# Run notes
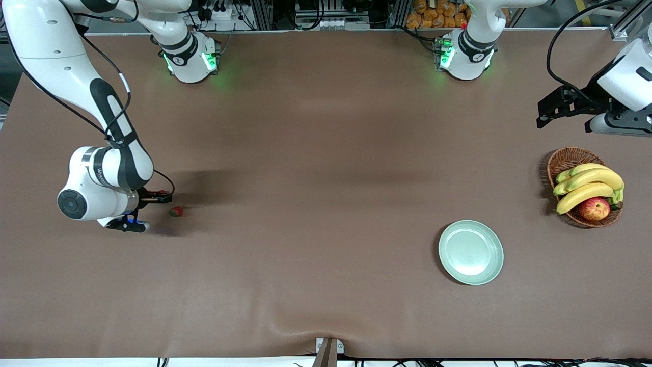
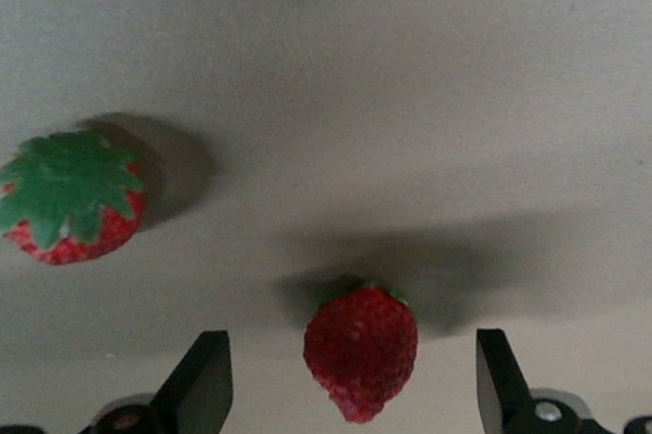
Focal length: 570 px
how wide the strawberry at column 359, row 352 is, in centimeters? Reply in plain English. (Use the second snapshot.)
Probably around 3.1 cm.
